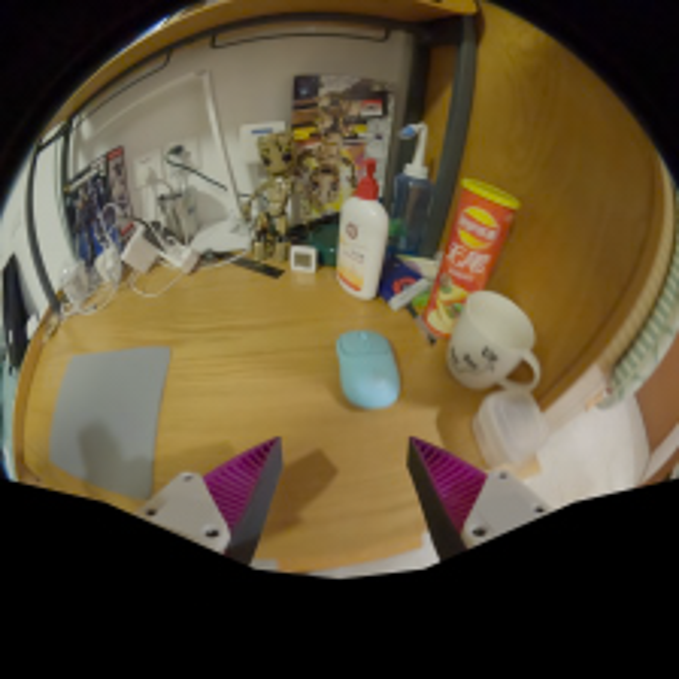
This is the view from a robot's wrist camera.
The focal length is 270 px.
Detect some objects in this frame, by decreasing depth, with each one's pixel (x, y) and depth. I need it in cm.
small white digital clock: [304, 259]; 42.5 cm
white power adapter: [180, 256]; 40.2 cm
clear plastic container: [410, 204]; 39.9 cm
white power adapter: [140, 253]; 39.8 cm
Groot figurine: [277, 150]; 35.2 cm
white bottle: [362, 250]; 33.6 cm
white mug: [492, 334]; 30.1 cm
blue computer mouse: [368, 368]; 28.3 cm
red chip canister: [483, 219]; 22.6 cm
clear plastic container: [510, 428]; 22.2 cm

